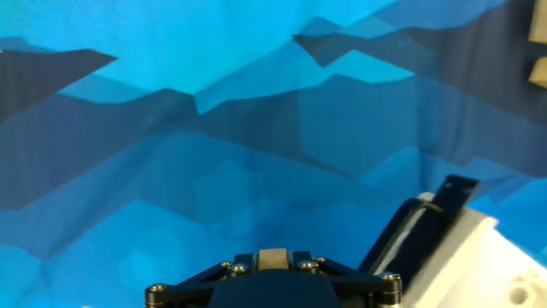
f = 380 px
Operator: From where the camera stands, is point 480,204 or point 230,186 closer?
Robot: point 230,186
Operator: Given point 440,73 and point 12,176, return the one farther from the camera.
Robot: point 440,73
Operator: Give me the depth of point 141,175.
Robot: 16.0 inches
Operator: what depth is point 505,13 at
Robot: 17.7 inches
